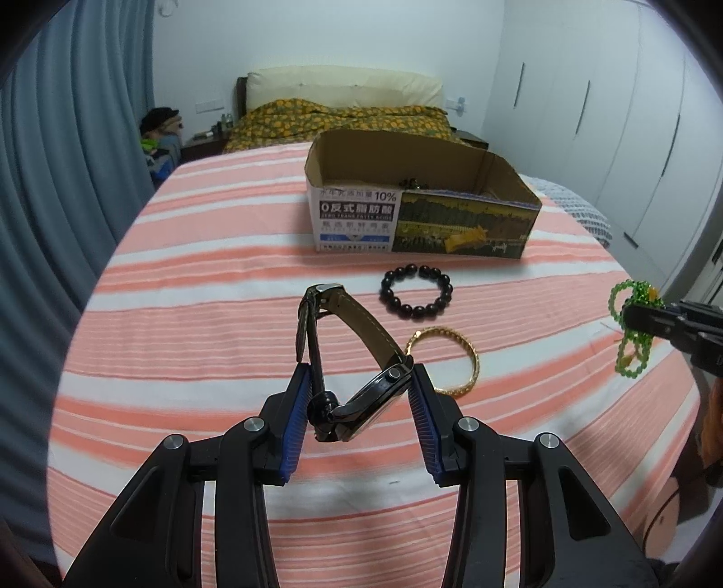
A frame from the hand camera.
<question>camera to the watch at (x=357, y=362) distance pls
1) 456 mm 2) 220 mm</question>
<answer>2)</answer>
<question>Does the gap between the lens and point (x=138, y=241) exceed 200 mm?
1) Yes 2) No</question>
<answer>1)</answer>
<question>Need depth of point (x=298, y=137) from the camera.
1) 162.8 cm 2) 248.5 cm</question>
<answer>1)</answer>
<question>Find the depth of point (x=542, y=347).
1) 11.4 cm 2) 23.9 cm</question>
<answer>2)</answer>
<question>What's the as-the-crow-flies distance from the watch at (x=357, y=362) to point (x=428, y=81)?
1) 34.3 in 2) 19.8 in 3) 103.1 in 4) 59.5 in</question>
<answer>3)</answer>
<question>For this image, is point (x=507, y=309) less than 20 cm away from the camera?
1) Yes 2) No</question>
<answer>2)</answer>
